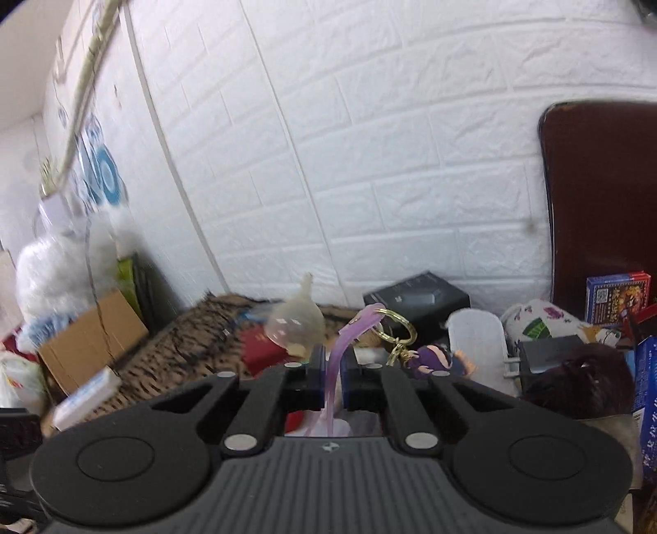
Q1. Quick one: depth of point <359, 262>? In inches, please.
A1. 15.7 in

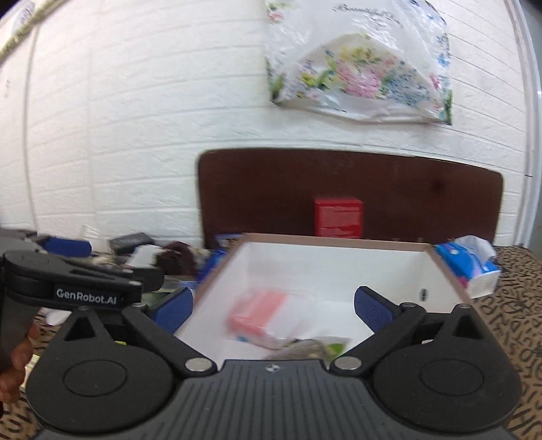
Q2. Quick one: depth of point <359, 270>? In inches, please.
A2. 13.4 in

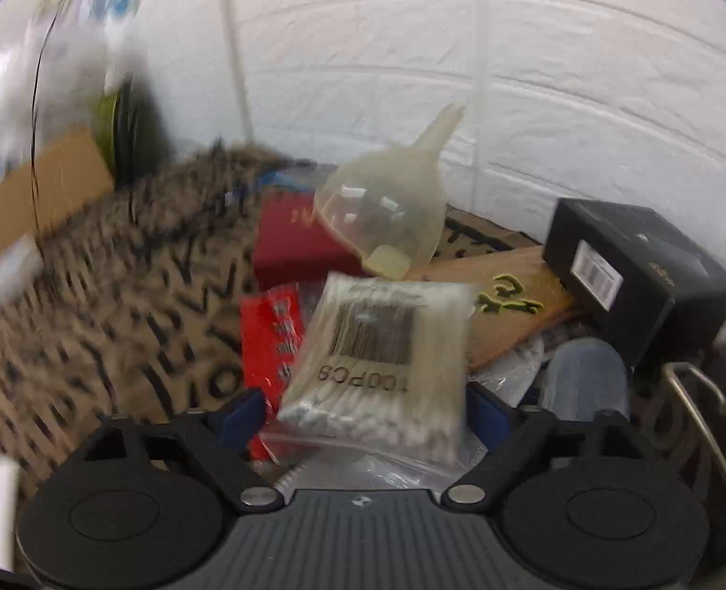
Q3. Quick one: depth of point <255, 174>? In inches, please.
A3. 12.8 in

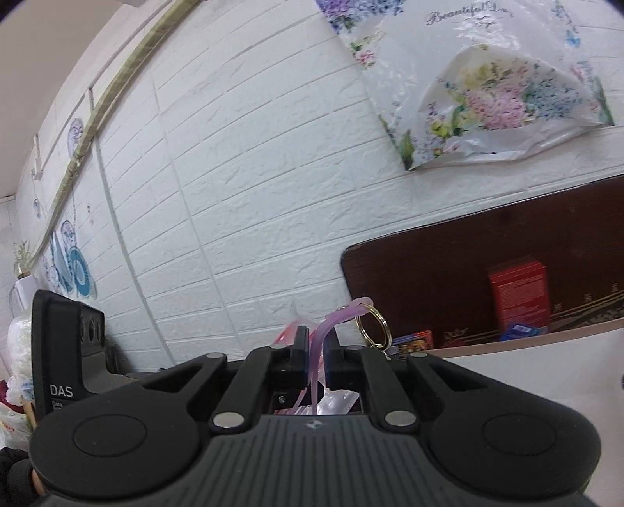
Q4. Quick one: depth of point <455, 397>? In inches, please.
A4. 2.4 in

